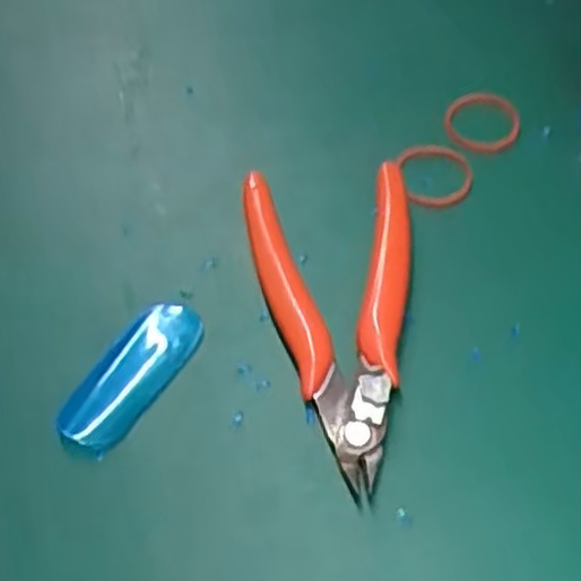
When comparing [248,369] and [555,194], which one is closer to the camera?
[248,369]

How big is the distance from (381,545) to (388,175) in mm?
130

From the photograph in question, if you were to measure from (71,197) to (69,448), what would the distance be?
127mm

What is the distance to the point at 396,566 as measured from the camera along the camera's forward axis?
0.24 m

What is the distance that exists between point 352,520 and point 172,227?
13.1cm

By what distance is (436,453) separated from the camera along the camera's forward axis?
0.828ft

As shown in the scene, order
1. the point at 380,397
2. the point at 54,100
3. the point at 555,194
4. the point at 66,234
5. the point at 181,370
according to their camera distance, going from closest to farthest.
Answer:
the point at 380,397, the point at 181,370, the point at 555,194, the point at 66,234, the point at 54,100

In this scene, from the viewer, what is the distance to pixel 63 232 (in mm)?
348

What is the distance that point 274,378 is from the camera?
0.897 ft

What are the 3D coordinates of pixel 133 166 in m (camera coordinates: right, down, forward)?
(-0.062, -0.049, 0.342)

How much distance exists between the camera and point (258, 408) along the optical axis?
269mm

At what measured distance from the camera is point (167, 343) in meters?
0.29

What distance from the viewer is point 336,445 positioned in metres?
0.25

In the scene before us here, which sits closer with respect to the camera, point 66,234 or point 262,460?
point 262,460

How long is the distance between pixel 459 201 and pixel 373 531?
128 millimetres

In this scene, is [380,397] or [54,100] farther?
[54,100]

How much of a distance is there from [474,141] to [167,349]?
141 millimetres

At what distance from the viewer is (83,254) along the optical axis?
13.37 inches

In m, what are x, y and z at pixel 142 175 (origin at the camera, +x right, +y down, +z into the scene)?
(-0.057, -0.045, 0.338)

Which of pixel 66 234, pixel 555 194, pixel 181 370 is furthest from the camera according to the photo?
pixel 66 234

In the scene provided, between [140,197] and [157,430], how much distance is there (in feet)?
0.34

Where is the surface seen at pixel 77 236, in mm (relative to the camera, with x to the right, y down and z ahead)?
(-84, -21, 343)

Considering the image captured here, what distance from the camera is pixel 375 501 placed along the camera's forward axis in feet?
0.80
